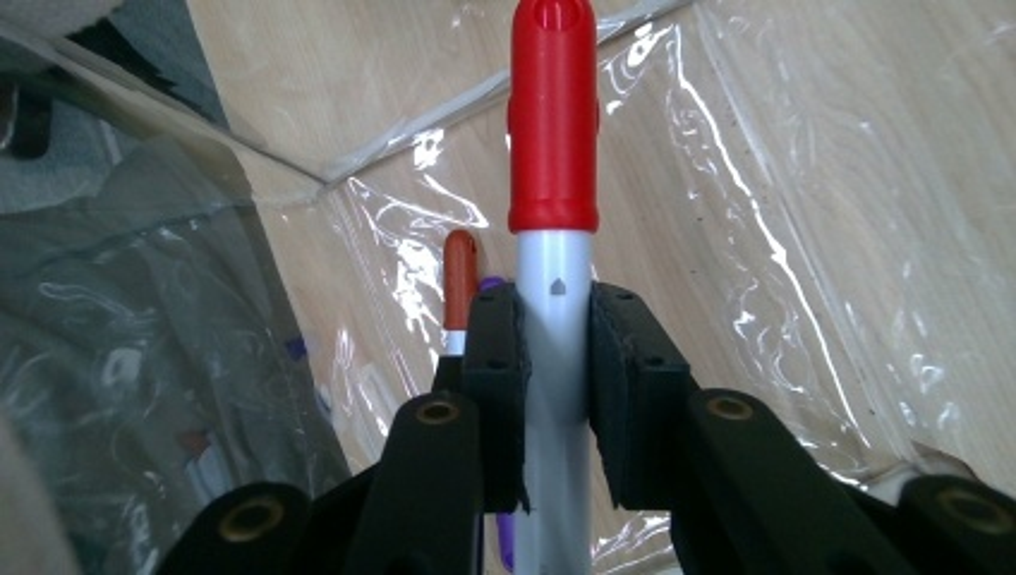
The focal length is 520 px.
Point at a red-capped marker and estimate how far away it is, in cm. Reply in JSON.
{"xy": [552, 118], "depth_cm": 9.7}
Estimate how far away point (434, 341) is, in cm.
25.5
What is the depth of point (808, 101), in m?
0.23
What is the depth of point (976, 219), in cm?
22.5
